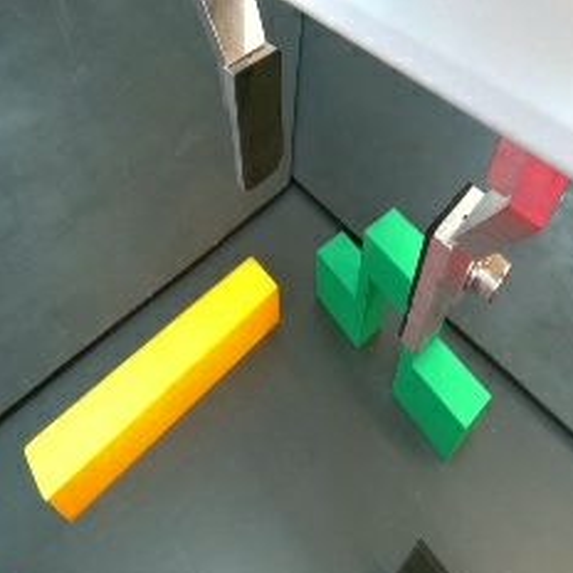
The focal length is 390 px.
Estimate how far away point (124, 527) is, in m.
0.274
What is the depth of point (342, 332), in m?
0.354
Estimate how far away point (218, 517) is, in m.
0.278
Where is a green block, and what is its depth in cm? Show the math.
Position in the image: (433, 386)
Edge pixels: (413, 416), (465, 368)
Size in the image = √((465 - 413)² + (416 - 368)²) = 71 px
True size ≈ 5.1 cm
Depth = focal length · true size / size in the image = 390 · 5.1 / 71 = 28.0 cm
